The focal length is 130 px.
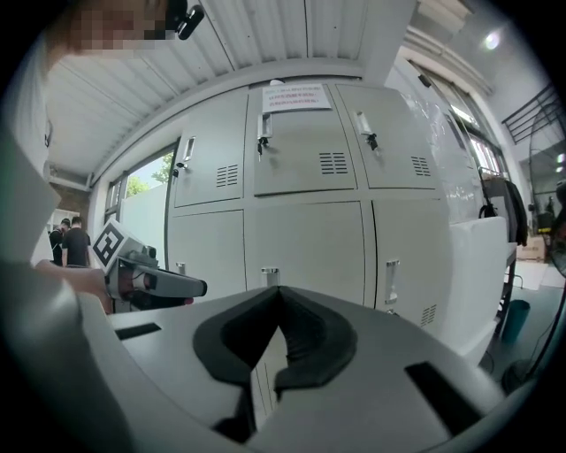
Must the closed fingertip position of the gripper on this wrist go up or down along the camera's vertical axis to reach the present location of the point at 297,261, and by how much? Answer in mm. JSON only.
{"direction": "down", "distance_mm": 37}

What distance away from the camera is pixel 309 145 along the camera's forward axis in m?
0.32

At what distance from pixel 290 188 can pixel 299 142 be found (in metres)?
0.14

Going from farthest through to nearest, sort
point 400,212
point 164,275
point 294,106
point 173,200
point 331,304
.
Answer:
point 173,200
point 294,106
point 400,212
point 164,275
point 331,304

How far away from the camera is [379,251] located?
0.28 metres

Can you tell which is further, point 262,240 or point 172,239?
point 172,239

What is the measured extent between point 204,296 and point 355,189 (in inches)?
19.80

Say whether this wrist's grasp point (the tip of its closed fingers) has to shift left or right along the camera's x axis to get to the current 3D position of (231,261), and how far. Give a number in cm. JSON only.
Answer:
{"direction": "left", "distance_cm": 12.5}

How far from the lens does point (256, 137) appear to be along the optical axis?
351 millimetres

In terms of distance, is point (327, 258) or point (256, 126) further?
point (256, 126)

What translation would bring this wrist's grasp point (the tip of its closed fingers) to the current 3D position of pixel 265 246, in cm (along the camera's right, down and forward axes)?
(-3.3, 0.4, 21.2)

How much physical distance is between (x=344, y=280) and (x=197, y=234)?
1.351 feet

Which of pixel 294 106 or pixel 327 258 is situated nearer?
pixel 327 258

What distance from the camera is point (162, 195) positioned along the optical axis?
132.4 cm

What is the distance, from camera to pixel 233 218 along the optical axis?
33.8cm

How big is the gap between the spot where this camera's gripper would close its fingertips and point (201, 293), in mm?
132

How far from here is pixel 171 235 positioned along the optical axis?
0.36m

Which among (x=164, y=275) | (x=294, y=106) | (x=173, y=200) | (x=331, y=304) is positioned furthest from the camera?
(x=173, y=200)

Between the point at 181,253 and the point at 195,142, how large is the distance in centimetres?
38.6

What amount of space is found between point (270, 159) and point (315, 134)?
144 millimetres

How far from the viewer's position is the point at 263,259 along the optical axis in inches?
12.44

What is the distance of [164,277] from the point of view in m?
0.14

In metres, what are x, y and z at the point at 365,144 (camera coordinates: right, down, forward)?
(0.232, -0.218, 0.304)

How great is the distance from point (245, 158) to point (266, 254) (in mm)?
268

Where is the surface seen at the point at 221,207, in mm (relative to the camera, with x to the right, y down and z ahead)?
(-166, -43, 347)

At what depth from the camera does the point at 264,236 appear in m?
0.32

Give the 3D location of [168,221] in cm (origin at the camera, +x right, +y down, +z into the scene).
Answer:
(-38.7, -0.5, 37.4)
